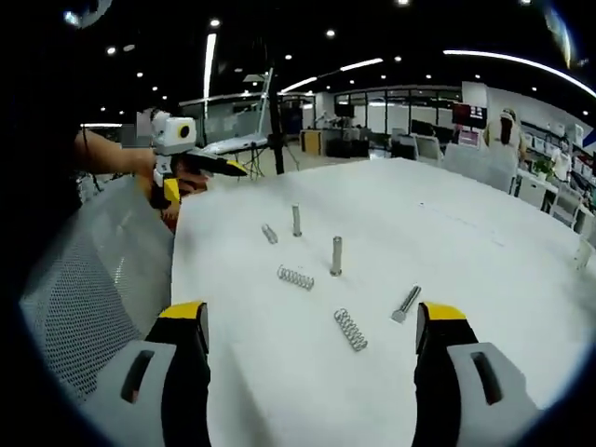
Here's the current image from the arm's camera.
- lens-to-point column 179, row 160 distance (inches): 11.9
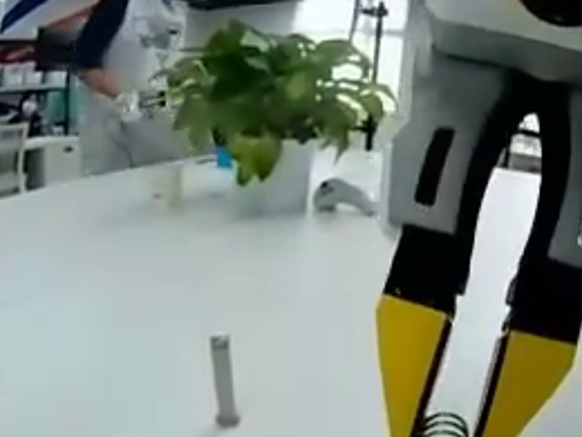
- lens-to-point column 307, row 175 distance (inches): 32.8
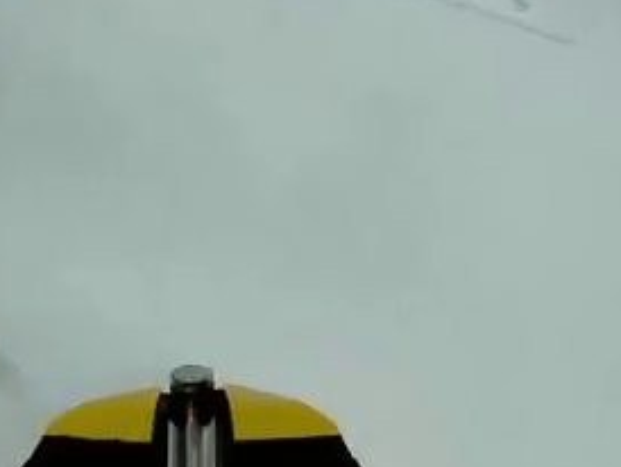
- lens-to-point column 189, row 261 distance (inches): 7.2
